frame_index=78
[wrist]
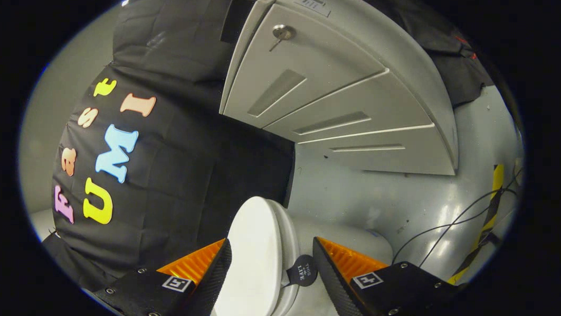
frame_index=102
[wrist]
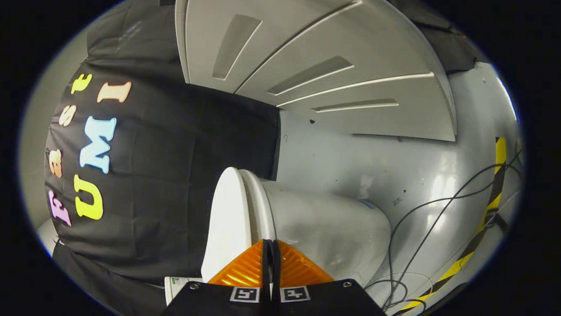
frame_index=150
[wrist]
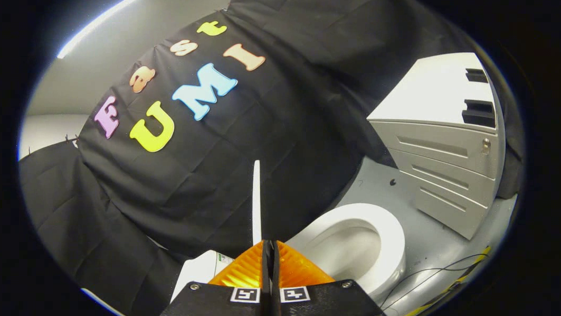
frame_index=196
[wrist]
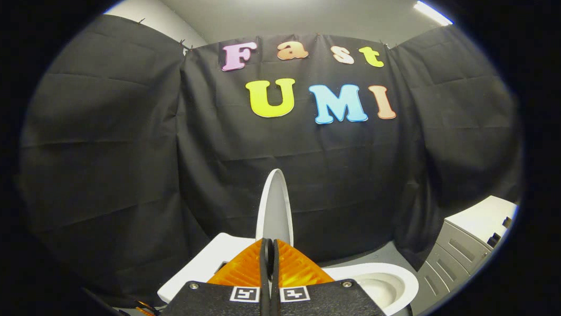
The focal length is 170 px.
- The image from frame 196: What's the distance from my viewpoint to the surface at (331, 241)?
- roughly 102.7 centimeters
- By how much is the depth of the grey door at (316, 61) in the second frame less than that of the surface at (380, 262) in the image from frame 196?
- 73.6 centimeters
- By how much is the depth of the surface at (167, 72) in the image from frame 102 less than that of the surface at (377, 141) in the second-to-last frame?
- 33.5 centimeters
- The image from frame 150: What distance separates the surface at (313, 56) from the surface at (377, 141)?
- roughly 86.0 centimeters
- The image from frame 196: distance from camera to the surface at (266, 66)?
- roughly 107.3 centimeters
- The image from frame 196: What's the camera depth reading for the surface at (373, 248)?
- roughly 109.2 centimeters
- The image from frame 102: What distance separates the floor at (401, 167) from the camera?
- roughly 43.0 centimeters
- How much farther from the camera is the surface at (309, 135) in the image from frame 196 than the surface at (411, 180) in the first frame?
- 59.3 centimeters
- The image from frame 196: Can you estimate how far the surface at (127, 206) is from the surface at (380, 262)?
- roughly 169.5 centimeters
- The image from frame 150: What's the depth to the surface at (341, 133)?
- roughly 126.9 centimeters
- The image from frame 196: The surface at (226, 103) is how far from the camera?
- roughly 102.1 centimeters
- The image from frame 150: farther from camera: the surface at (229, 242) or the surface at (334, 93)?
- the surface at (334, 93)
